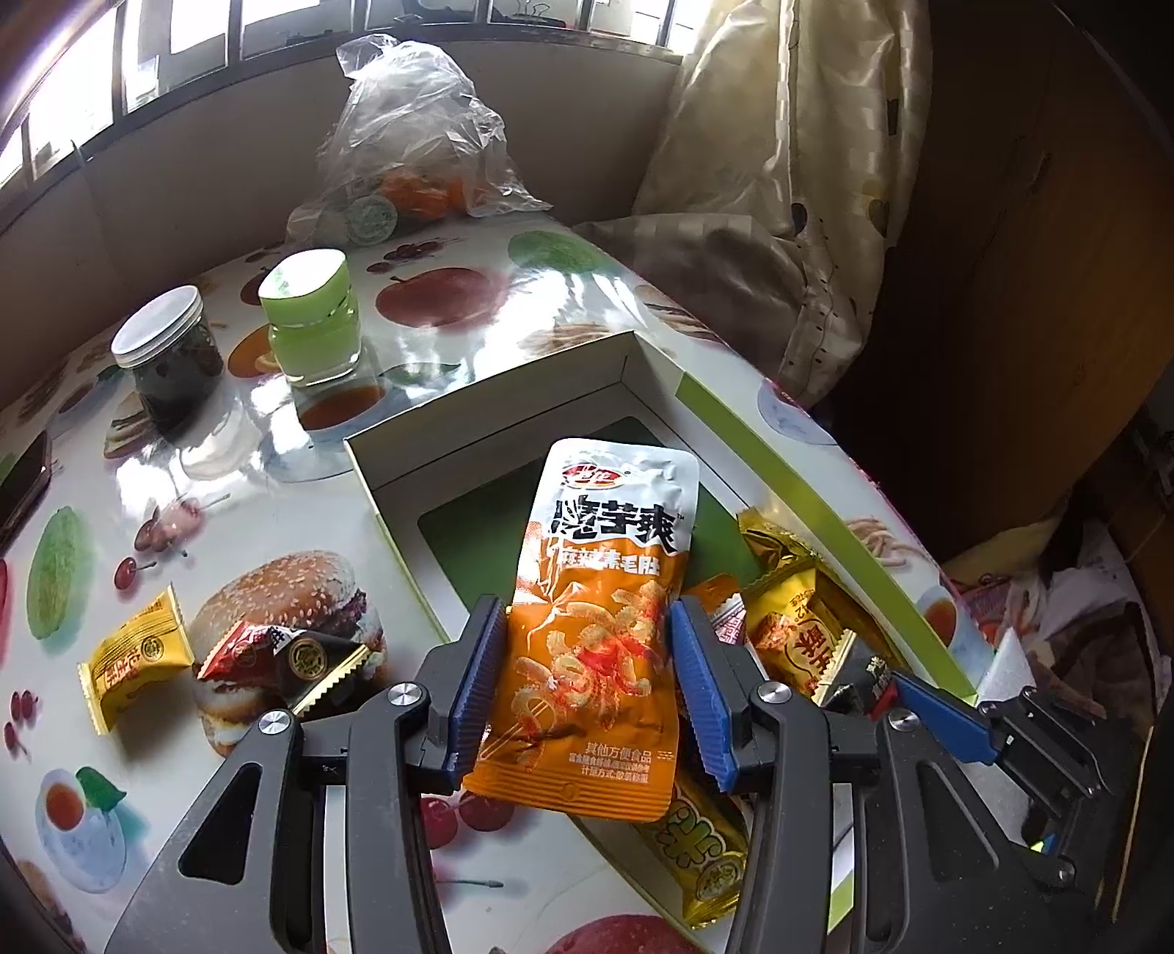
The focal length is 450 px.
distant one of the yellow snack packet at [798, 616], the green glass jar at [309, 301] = The green glass jar
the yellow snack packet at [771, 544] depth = 17 cm
